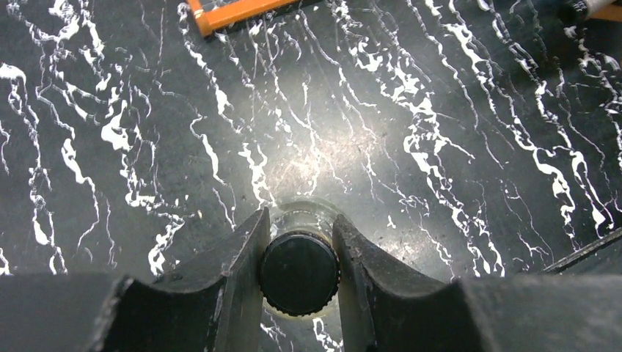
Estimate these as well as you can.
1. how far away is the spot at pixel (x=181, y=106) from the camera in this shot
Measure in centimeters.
Approximately 36.7 cm.
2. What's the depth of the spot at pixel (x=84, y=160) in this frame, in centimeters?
Approximately 34.9 cm.
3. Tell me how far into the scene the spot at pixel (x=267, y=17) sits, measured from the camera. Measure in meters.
Approximately 0.391 m.
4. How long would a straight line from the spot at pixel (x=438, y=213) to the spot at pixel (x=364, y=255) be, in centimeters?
Approximately 31.9 cm.
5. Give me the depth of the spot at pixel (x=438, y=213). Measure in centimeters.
Approximately 37.6 cm.
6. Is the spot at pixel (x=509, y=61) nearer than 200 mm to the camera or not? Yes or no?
No.
